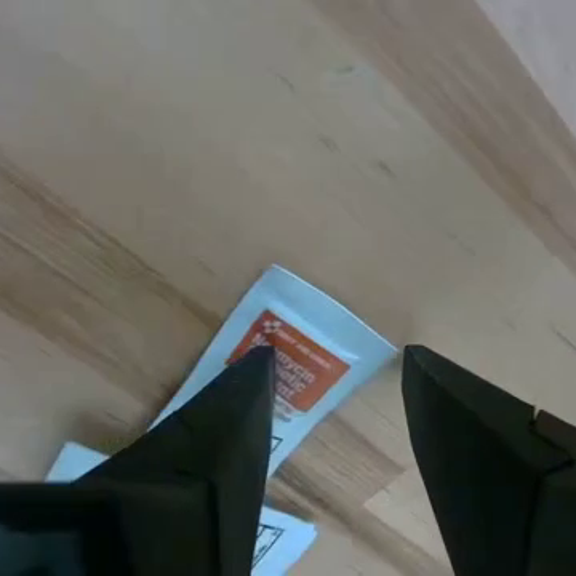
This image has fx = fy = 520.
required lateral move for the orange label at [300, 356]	Left
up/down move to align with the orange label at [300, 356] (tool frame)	Up: 4 mm
